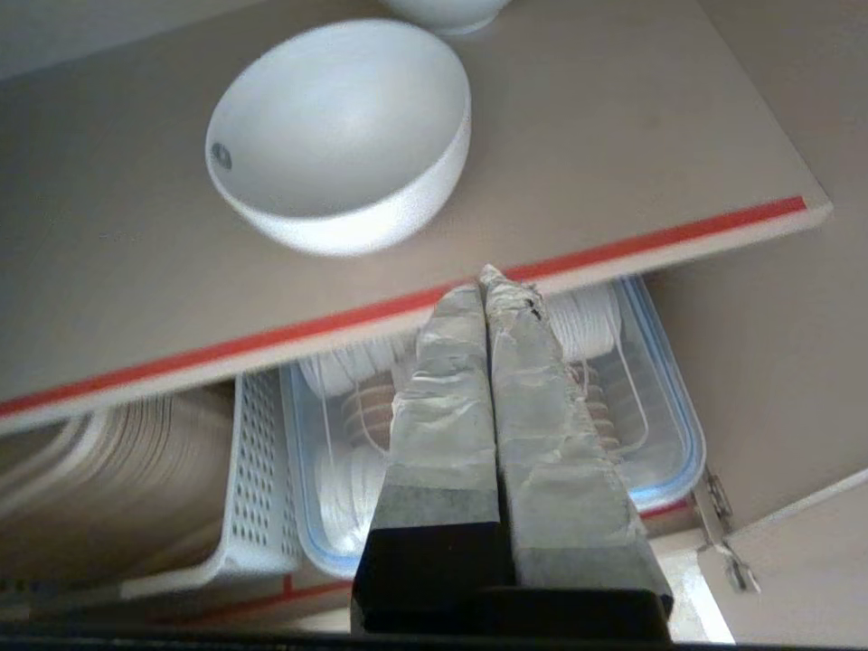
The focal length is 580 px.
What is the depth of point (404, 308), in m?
0.274
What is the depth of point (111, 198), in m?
0.333
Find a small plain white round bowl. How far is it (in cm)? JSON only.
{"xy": [339, 123], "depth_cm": 28.5}
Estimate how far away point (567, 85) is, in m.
0.303
